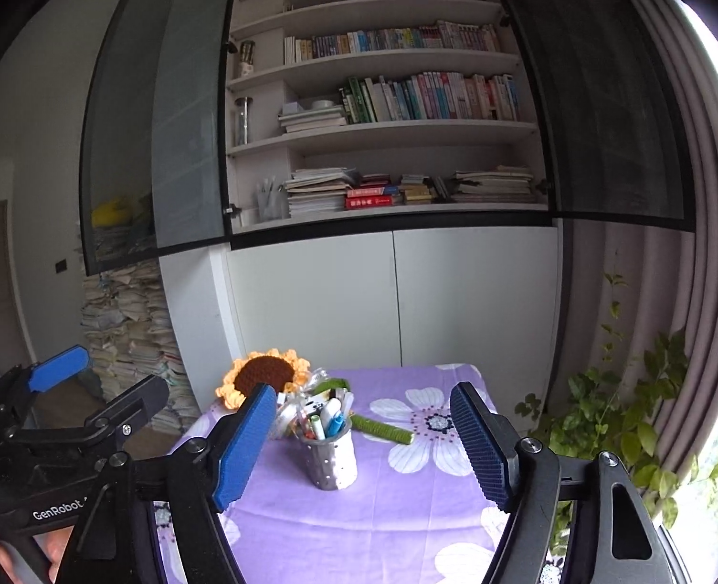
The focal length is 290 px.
Prompt: Please report the distance between the lens and the pen holder at pixel 332,461.
Response: About 32.6 cm

Prompt: Depth estimate for pixel 603,378, please.
Response: About 44.4 cm

Prompt: Estimate depth: pixel 284,159.
Response: About 86.8 cm

Prompt: Compute the depth of pixel 424,162 in camera coordinates.
Response: About 103.6 cm

Prompt: For this image, determine the depth of pixel 232,277.
Response: About 88.1 cm

Prompt: What's the camera depth reading for pixel 322,312?
Response: About 87.7 cm

